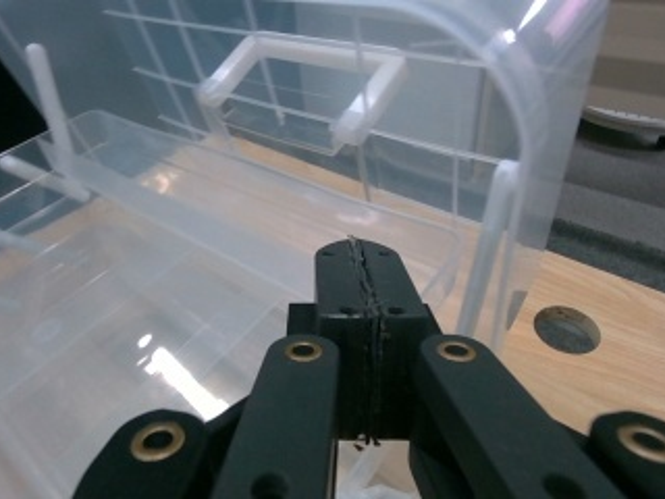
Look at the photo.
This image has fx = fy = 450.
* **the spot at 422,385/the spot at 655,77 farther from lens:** the spot at 655,77
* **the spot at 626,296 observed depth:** 40.0 cm
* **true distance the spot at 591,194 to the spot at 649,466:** 163.5 cm
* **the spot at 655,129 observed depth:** 159.7 cm
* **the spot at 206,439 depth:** 5.7 cm
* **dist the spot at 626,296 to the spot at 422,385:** 40.7 cm
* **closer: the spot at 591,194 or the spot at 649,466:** the spot at 649,466
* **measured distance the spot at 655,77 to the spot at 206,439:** 139.2 cm
